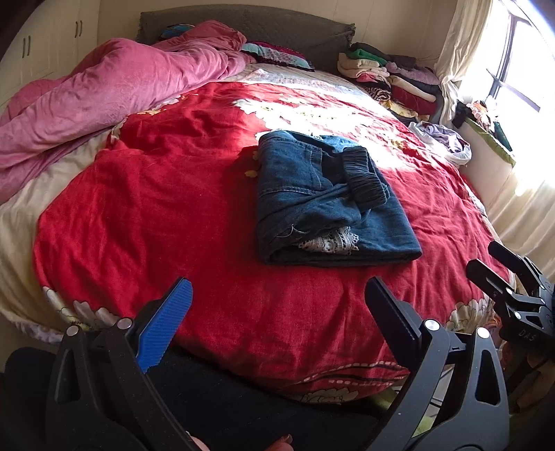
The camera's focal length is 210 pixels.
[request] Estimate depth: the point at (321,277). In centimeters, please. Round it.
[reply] 20 centimetres
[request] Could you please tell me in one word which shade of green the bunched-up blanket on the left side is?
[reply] Pink
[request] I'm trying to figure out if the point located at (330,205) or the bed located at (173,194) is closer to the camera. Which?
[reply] The point located at (330,205)
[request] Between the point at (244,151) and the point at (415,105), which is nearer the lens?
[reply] The point at (244,151)
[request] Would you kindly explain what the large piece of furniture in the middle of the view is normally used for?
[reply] It is a bed, which is normally used for sleeping and resting.
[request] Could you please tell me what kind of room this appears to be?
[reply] It appears to be a bedroom with daylight coming in through a window on the right.
